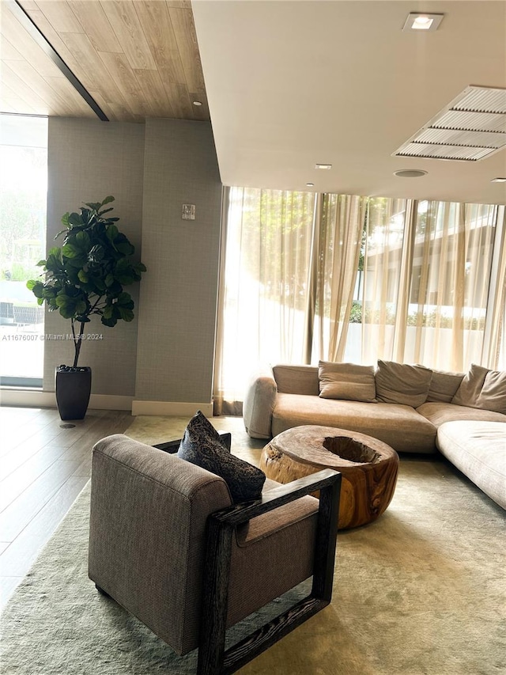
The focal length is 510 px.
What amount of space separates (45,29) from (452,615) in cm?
401

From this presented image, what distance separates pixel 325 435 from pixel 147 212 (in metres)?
2.97

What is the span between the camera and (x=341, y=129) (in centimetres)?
302

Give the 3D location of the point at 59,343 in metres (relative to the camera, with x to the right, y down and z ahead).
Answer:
(-1.99, 0.06, 5.27)

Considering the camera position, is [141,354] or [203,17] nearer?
[203,17]

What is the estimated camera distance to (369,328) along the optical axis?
221 inches

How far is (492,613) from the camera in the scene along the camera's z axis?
2.25 metres

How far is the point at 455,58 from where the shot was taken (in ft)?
6.71

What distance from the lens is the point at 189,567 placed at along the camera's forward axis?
1.68 metres

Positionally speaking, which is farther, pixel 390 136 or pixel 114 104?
pixel 114 104

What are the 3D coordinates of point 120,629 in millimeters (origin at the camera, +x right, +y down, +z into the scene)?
(-506, 1115, 1960)

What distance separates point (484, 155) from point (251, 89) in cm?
168

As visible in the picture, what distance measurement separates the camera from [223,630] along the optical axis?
1733 mm

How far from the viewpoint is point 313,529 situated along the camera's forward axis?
2.19 m

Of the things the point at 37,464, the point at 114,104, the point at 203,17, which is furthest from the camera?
the point at 114,104

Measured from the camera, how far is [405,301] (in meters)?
5.58

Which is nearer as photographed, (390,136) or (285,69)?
(285,69)

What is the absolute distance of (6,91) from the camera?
14.8 ft

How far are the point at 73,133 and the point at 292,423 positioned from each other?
11.8 feet

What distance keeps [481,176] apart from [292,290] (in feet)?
7.30

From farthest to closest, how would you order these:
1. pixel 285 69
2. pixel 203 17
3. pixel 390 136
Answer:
pixel 390 136
pixel 285 69
pixel 203 17

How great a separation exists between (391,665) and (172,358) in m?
3.68

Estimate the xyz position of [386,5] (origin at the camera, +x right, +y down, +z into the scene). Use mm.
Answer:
(447, -1111, 1721)
